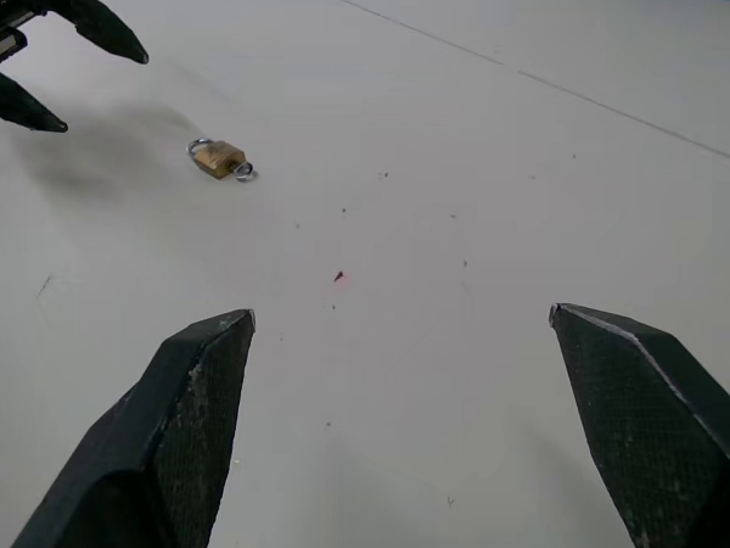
Operator: Depth check: which is nearer the camera, the point at 406,174 or the point at 663,435? Tell me briefly.
Robot: The point at 663,435, it seems.
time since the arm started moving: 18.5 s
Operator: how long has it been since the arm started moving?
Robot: 18.5 seconds
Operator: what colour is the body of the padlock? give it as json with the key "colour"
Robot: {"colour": "brass"}
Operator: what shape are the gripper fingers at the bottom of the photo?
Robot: they're angular wedges that taper to a point.
Operator: How do the padlock at 220,160 and the point at 643,477 compare, which is closer to the camera? Tell me briefly.
Robot: The point at 643,477.
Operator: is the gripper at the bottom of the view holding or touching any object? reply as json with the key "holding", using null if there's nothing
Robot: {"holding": null}
Operator: Need the closer of the point at 698,144 and the point at 696,476 to the camera. Tell me briefly.
Robot: It looks like the point at 696,476 is nearer.
